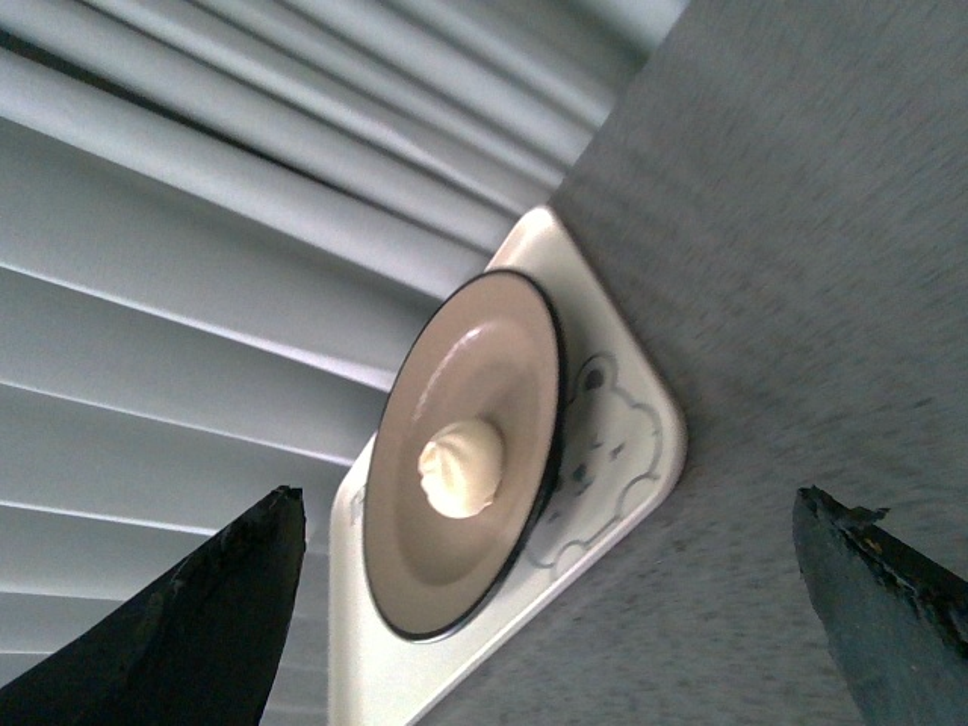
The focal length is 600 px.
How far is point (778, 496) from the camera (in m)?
0.227
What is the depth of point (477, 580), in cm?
29.9
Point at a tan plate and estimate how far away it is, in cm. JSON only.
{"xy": [486, 359], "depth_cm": 39.0}
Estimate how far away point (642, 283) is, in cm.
33.3
